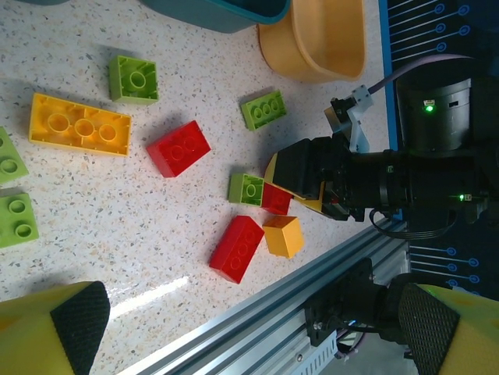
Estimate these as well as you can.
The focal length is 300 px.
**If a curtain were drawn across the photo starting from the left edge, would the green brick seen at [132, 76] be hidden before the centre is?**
Yes.

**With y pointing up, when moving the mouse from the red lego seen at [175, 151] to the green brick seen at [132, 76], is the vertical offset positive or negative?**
Positive.

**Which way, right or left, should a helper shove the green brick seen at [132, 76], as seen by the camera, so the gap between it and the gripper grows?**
Left.

